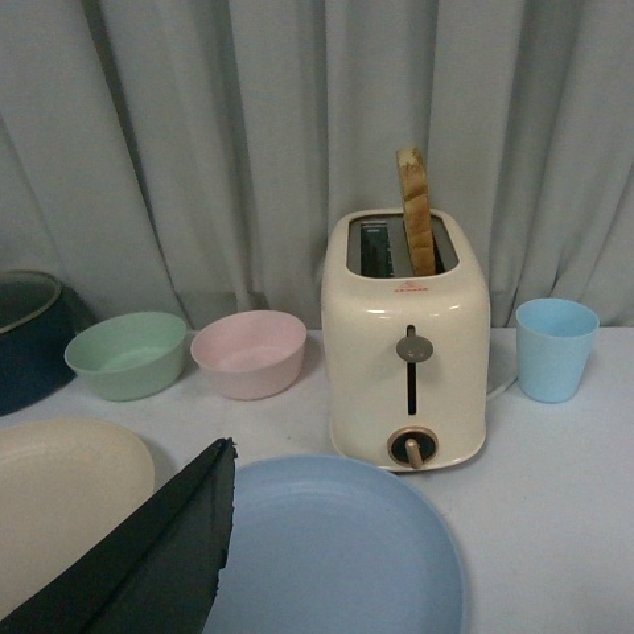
[request] If the blue cup were pushed a little toward the left edge of the frame, would it get farther from the centre?
[reply] no
[request] Assuming grippers parked at each side edge of the image and the closer one picks things up, will the right gripper pick up the blue cup?
[reply] yes
